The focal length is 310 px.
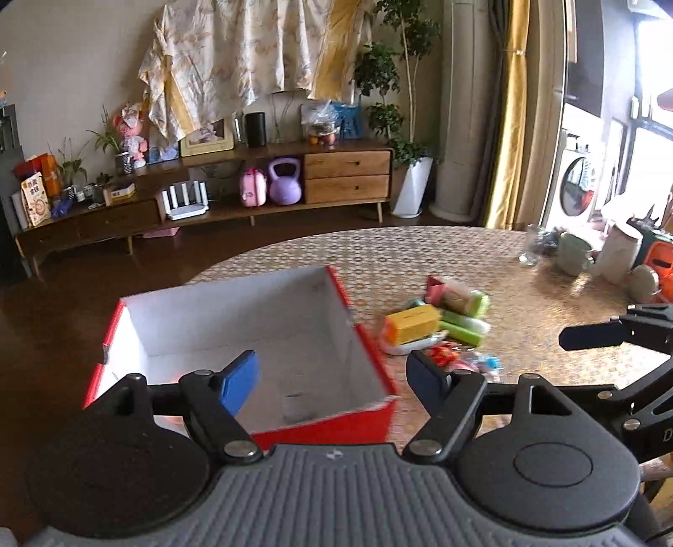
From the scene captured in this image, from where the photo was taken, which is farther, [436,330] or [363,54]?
[363,54]

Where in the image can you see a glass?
[532, 248]

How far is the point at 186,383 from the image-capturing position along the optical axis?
88 mm

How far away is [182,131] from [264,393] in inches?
69.00

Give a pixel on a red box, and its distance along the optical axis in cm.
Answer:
[370, 421], 24.6 cm

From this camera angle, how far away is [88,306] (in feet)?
4.259

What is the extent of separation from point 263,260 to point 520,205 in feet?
5.922

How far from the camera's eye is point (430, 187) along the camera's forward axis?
214.9cm

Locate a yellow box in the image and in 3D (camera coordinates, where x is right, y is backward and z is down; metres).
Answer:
(412, 323), at (0.107, -0.410, 0.058)

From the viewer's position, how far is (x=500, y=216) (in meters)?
1.771

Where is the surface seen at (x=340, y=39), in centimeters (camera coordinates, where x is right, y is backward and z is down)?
(4.6, -148.8, -144.0)

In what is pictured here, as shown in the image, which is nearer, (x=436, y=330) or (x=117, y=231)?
(x=436, y=330)

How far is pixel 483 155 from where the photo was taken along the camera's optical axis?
1715 mm

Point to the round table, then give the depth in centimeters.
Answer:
[421,257], 65.2 centimeters

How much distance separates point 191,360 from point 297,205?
58.50 inches

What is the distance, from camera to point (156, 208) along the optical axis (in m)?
1.556

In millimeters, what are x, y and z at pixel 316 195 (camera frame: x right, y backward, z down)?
(-93, -1768, -488)

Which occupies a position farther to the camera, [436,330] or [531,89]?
[531,89]

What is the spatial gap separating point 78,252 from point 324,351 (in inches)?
88.63

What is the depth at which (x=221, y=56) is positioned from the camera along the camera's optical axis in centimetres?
138.7

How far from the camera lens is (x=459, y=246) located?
2.278 ft
